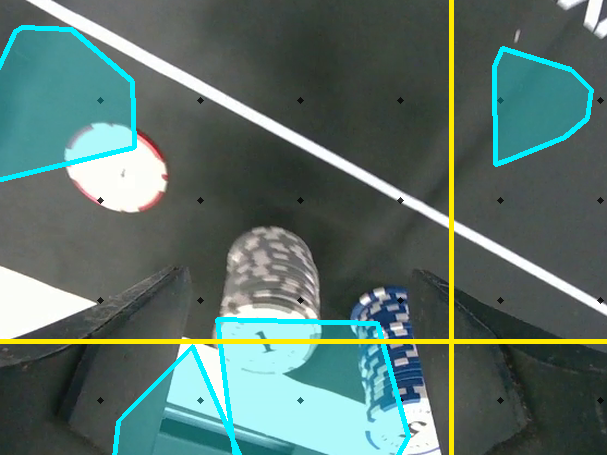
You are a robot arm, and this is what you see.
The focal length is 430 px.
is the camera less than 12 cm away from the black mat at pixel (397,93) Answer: No
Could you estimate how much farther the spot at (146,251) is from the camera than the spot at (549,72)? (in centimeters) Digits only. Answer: 4.3
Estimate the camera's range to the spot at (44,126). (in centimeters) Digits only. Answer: 17.5
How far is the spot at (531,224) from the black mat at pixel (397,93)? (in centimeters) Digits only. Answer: 9.4
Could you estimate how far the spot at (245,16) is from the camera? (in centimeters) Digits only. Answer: 15.4
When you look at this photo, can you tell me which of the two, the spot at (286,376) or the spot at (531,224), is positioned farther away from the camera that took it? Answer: spot at (286,376)
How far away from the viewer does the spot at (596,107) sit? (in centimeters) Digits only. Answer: 17.3
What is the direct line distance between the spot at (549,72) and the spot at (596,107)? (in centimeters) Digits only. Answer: 2.8
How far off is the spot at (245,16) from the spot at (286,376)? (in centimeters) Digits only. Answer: 19.5
